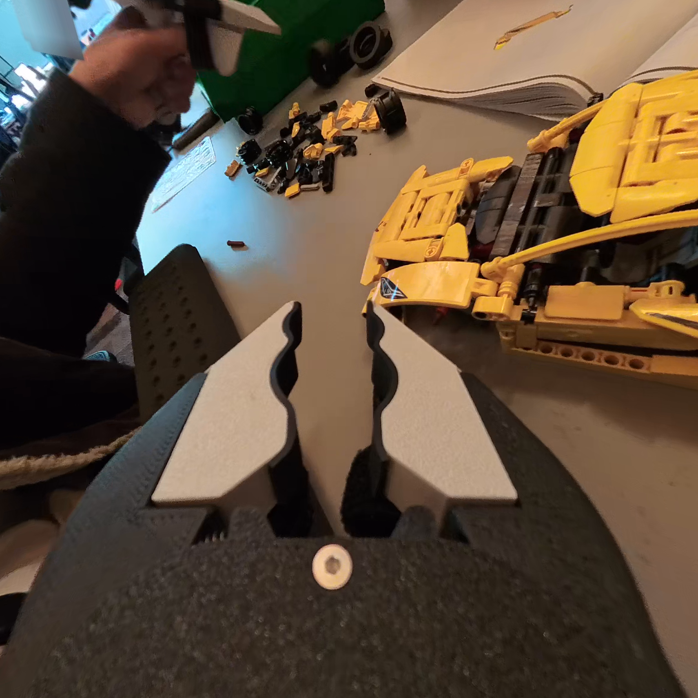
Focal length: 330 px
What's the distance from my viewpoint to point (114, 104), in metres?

0.302

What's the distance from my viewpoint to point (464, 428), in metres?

0.078

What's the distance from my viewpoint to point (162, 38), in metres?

0.297

